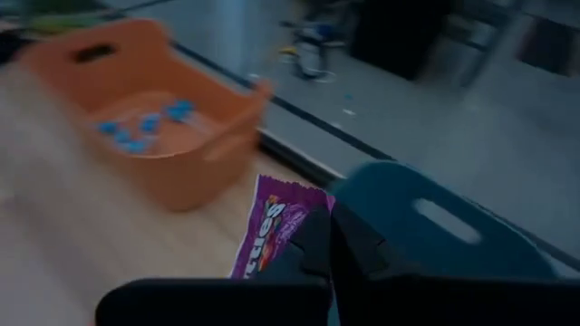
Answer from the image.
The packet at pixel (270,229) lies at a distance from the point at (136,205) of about 11.8 in.
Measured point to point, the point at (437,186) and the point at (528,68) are 125.3 in apart.
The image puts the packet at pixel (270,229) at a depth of 4.6 in.
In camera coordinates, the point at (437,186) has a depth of 10.7 in.
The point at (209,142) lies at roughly 11.2 in from the camera.
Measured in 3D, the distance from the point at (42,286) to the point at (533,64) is 138.1 in.
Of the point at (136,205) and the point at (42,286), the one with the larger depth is the point at (136,205).
